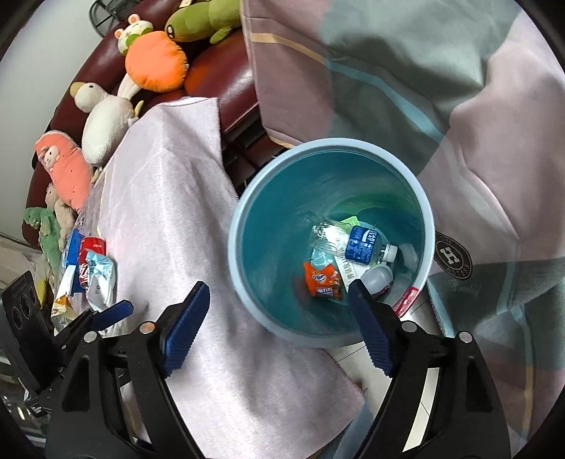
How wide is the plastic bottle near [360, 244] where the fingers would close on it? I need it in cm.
5.8

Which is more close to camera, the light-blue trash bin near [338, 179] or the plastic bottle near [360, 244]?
light-blue trash bin

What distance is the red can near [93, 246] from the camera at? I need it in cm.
29.1

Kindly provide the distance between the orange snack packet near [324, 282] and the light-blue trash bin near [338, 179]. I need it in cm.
20.2

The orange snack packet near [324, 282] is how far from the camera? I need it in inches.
15.6

